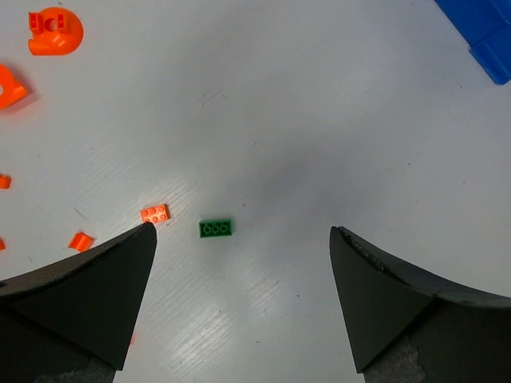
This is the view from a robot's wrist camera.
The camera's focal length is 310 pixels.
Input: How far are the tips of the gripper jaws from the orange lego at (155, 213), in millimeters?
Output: 183 mm.
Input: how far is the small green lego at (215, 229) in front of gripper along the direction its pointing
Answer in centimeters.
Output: 8.9 cm.
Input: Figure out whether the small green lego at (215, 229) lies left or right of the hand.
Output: Left.
